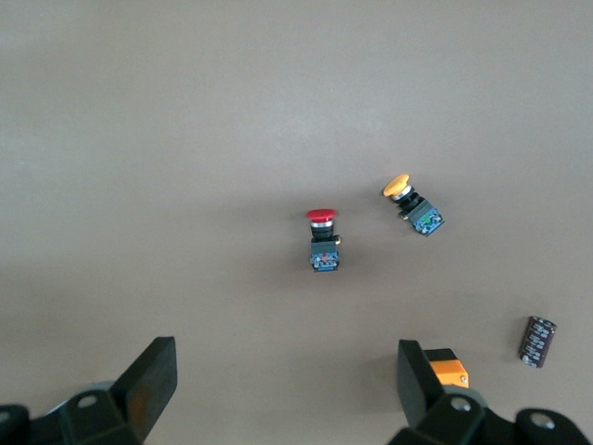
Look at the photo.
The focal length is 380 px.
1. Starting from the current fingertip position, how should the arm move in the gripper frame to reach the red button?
20 mm to the right; 16 mm up; 333 mm forward.
